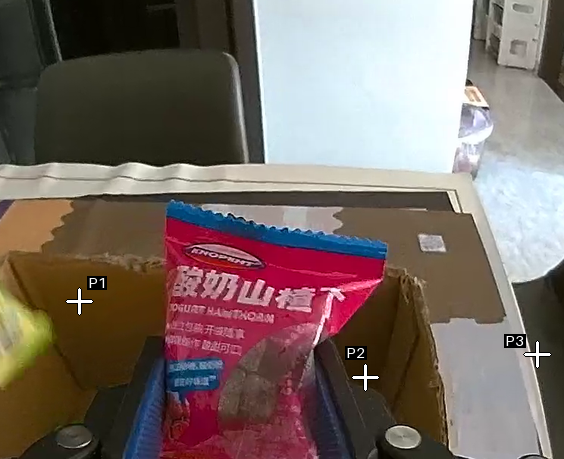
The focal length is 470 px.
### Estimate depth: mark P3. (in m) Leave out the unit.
0.608

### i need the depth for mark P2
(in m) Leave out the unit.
0.284

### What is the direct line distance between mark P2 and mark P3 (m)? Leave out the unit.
0.473

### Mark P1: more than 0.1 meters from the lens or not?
Yes

